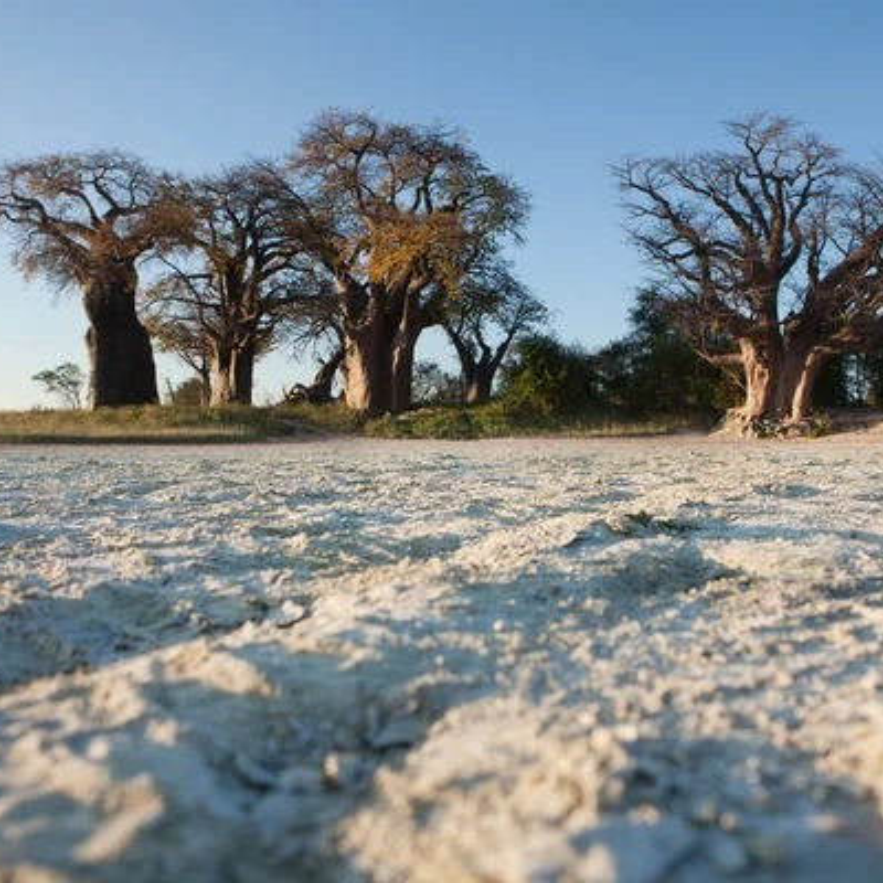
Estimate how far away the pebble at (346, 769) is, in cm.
143.3
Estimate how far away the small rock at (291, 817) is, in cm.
130.0
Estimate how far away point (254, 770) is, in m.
1.412
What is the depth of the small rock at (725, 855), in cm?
116.3
